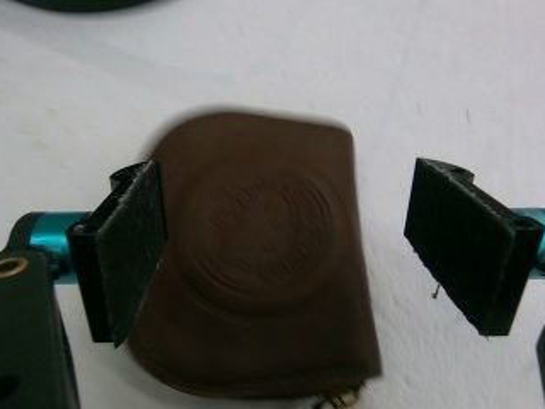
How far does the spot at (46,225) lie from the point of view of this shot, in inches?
Around 3.1 inches.
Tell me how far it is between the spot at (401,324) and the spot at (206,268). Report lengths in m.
Somewhere around 0.075 meters.
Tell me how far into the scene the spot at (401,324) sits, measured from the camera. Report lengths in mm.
The depth is 139 millimeters.
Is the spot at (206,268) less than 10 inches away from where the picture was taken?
yes
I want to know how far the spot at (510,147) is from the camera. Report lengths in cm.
19.0 centimeters or so.
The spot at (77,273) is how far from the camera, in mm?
Its depth is about 69 millimeters.
